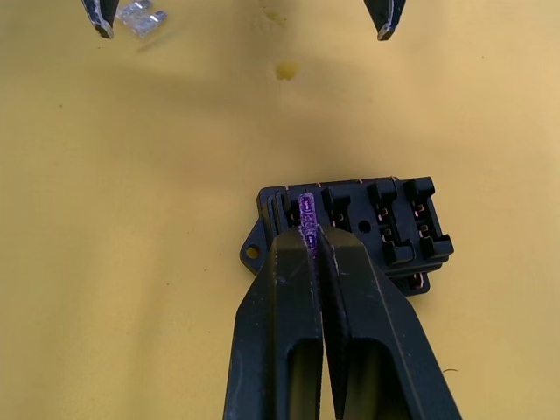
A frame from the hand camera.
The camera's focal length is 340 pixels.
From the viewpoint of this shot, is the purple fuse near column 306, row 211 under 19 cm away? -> Yes.
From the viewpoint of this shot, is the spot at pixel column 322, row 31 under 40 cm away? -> Yes.
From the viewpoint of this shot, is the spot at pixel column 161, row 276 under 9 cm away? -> No.
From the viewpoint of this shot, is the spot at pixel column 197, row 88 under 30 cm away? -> Yes.
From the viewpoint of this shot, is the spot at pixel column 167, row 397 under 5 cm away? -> No.
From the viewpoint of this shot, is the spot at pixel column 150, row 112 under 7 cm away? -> No.
